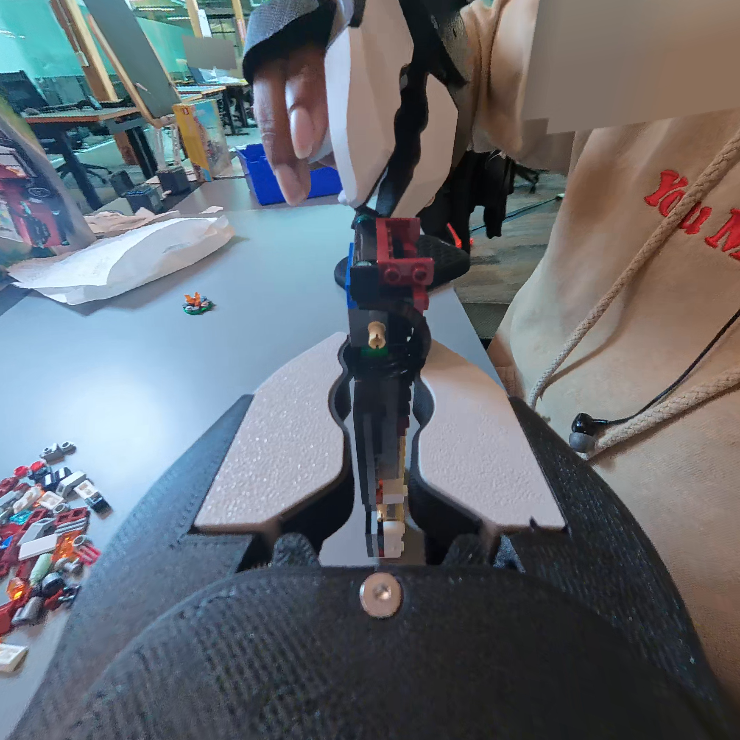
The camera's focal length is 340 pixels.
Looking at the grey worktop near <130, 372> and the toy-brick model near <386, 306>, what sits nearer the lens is the toy-brick model.
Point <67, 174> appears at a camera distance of 352.6cm.
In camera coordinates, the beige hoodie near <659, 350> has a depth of 16.6cm.
